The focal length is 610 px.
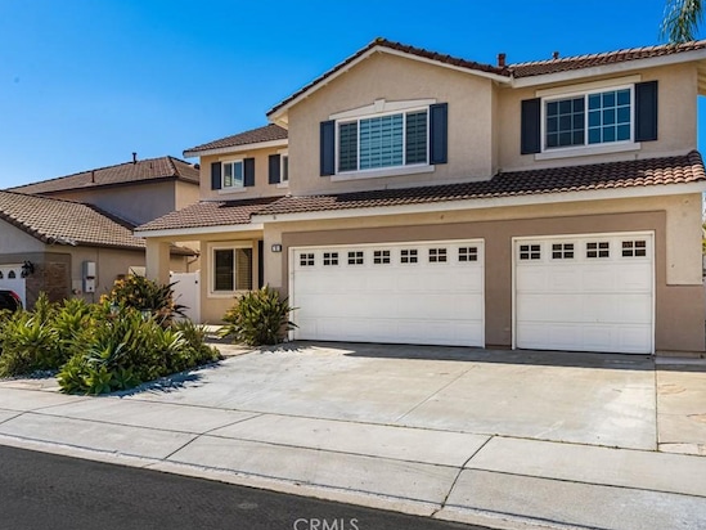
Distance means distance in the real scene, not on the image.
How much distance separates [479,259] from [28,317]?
10.2 metres

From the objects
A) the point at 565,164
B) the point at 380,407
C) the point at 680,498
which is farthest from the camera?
the point at 565,164

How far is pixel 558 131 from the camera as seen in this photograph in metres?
14.3

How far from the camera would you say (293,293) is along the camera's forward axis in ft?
51.4

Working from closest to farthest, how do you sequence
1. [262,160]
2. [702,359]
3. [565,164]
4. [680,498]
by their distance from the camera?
1. [680,498]
2. [702,359]
3. [565,164]
4. [262,160]

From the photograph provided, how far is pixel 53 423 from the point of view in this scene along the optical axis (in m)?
8.23

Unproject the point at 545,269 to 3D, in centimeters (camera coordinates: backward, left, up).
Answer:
(-1286, -403, -9)

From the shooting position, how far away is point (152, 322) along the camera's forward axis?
1229cm

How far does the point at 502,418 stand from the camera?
25.6 ft

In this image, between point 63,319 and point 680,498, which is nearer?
point 680,498

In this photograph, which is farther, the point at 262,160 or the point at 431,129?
the point at 262,160

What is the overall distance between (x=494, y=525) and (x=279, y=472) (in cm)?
223

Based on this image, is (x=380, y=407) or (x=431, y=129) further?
(x=431, y=129)

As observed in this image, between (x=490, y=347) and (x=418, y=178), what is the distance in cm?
454

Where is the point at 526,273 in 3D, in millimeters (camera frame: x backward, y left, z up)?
(-13044, -3680, -176)

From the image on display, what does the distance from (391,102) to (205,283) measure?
9.68m

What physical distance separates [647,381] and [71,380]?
943 centimetres

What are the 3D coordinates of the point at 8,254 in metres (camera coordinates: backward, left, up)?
(-21.68, 12.25, 0.39)

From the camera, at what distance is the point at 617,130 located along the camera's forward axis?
1368cm

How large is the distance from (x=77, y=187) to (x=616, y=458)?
89.4 feet

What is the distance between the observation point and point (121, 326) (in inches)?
445

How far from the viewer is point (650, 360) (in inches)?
449

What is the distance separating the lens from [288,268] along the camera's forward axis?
15.7 metres
